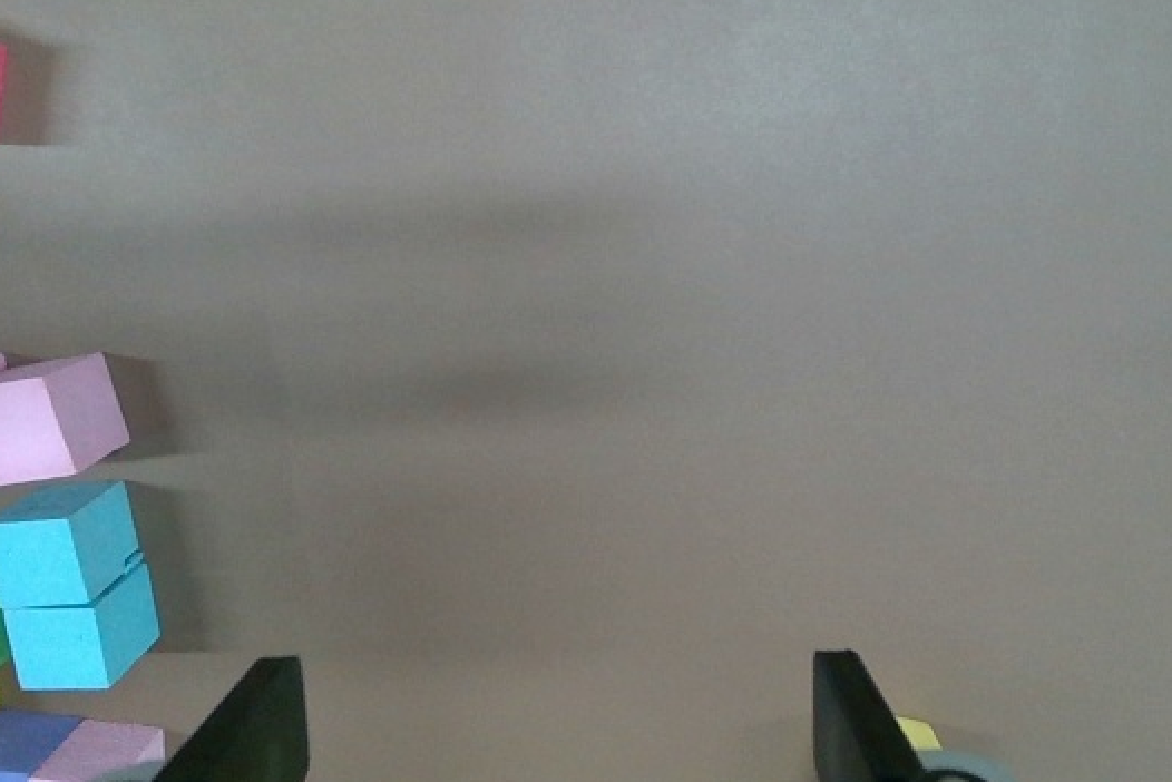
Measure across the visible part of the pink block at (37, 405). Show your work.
Real span ≈ 6.9 cm
Edges: (25, 367), (59, 475)
Span in pixels = sqrt((59 - 25)^2 + (475 - 367)^2) = 113 px
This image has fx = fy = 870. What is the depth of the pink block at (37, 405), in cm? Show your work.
Distance from the camera = focal length * real span / span in pixels = 870 * 6.9 / 113 = 53.1 cm
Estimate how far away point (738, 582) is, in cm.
58.5
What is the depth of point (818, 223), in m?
0.524
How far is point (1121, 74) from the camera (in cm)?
49.6
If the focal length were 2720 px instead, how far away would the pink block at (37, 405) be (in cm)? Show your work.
Distance from the camera = focal length * real span / span in pixels = 2720 * 6.9 / 113 = 166.1 cm
